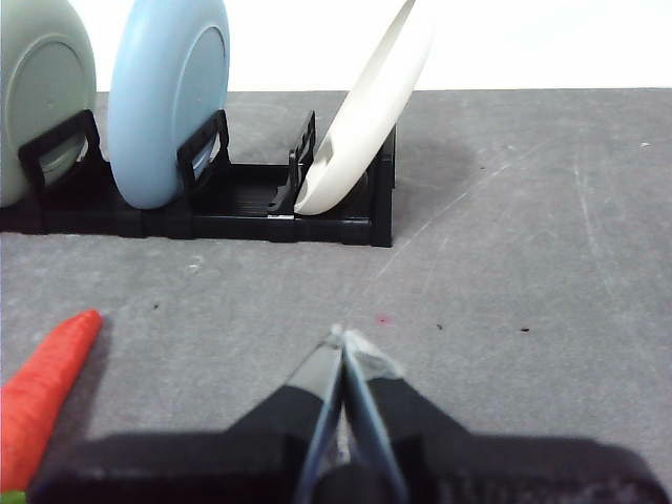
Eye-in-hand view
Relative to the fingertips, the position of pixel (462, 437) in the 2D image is lower.
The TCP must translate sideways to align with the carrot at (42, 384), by 15.5 centimetres to the left.
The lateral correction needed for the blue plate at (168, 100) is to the left.
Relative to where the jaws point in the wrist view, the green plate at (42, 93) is 5.1 centimetres up.
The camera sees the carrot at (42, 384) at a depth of 24.5 centimetres.
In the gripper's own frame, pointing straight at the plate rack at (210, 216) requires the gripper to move down.
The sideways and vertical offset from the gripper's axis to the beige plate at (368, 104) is 1.5 centimetres to the right and 5.0 centimetres up.
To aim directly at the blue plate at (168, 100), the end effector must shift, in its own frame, up.
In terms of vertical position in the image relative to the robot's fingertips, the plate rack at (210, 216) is further up.
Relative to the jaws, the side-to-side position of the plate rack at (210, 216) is 11.2 centimetres to the left.
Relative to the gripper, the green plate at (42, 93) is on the left.
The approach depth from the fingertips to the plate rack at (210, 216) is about 26.6 centimetres.
